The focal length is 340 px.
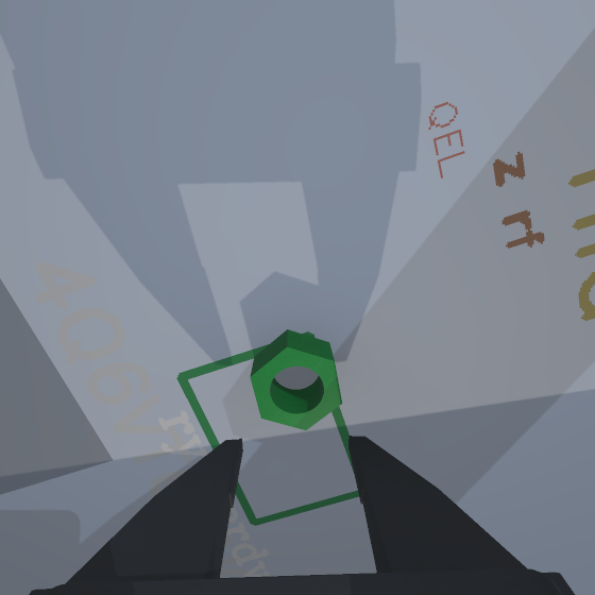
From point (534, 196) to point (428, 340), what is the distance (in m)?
0.054

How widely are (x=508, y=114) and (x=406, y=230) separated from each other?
0.041m

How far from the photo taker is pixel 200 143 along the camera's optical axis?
0.313 feet

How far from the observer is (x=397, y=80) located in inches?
3.61

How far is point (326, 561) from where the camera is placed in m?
0.144

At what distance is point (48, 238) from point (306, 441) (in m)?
0.108

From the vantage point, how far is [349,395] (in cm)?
12.0

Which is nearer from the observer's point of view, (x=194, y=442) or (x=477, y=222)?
(x=477, y=222)

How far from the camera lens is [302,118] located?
0.308 feet

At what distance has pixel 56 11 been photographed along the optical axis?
86 mm

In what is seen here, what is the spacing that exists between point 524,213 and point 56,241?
141mm

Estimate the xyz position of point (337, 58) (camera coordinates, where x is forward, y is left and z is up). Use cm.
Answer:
(9.0, -1.0, 6.3)

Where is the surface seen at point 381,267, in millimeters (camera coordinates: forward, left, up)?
(107, -26, 9)

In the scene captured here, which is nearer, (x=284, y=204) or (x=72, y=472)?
(x=284, y=204)

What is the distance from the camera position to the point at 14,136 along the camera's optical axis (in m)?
0.094

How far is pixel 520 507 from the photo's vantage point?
138 mm
